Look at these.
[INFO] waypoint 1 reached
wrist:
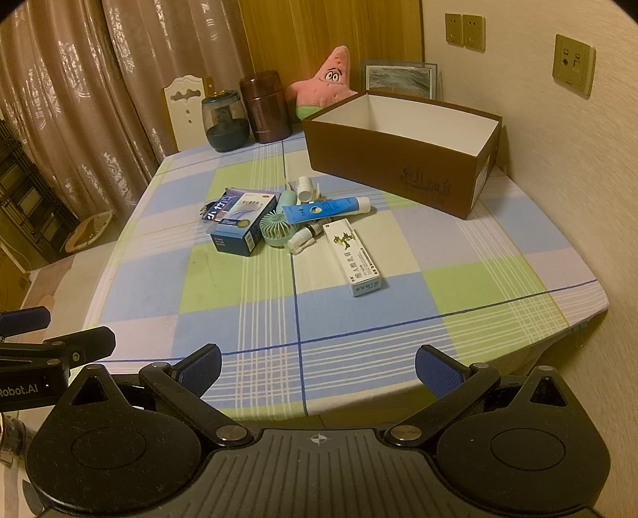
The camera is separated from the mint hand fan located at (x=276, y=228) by 44.6 centimeters.
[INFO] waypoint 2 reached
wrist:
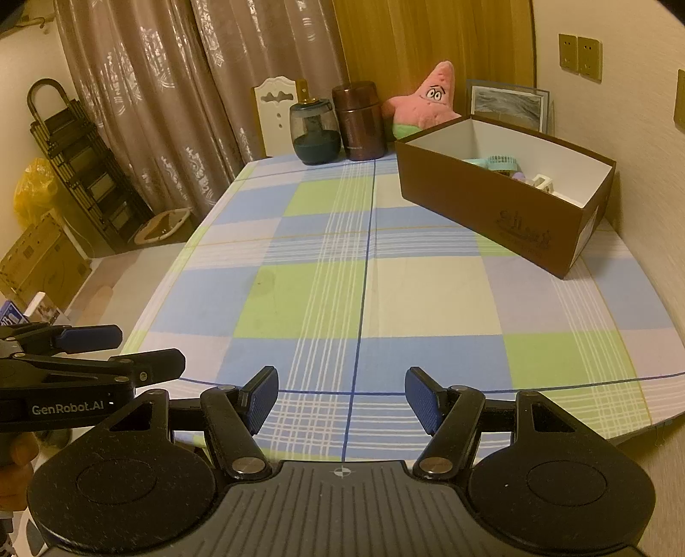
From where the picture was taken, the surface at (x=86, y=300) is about 110.4 centimeters away.
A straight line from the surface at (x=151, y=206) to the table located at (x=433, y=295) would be 233.5 centimeters long.
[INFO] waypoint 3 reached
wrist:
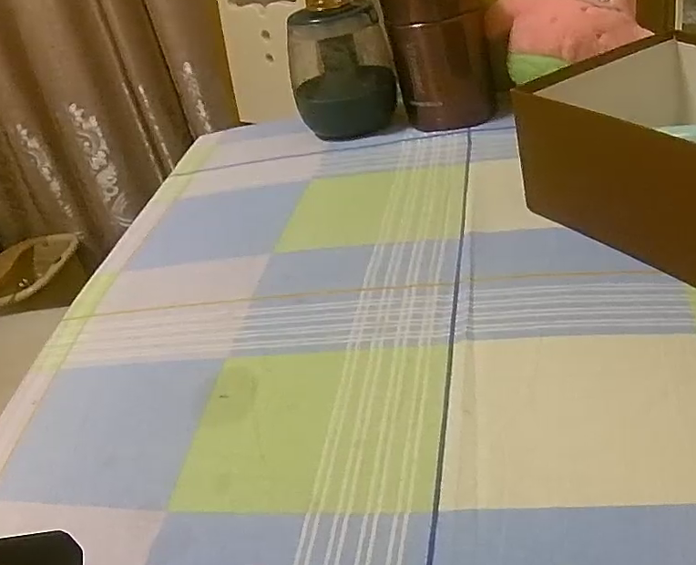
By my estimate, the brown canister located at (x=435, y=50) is 74.0 centimeters from the camera.
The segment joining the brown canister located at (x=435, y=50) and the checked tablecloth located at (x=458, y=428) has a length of 48.6 centimeters.
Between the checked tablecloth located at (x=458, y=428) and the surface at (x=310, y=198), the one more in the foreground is the checked tablecloth located at (x=458, y=428).
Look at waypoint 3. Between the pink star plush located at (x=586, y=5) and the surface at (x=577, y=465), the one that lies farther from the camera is the pink star plush located at (x=586, y=5).
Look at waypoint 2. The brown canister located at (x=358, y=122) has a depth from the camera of 67.8 centimeters.
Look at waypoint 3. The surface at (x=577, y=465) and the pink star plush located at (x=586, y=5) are 53.5 centimeters apart.
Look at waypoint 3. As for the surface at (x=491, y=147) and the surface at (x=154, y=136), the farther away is the surface at (x=154, y=136).
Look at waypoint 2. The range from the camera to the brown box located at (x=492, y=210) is 42.2 centimeters.
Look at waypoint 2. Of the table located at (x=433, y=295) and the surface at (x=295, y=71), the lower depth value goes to the table located at (x=433, y=295).
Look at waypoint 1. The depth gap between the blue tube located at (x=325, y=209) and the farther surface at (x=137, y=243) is 7.4 centimeters.
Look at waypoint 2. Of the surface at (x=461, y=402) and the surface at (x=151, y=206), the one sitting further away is the surface at (x=151, y=206).
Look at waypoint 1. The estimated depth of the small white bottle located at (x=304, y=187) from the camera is 47.7 centimeters.
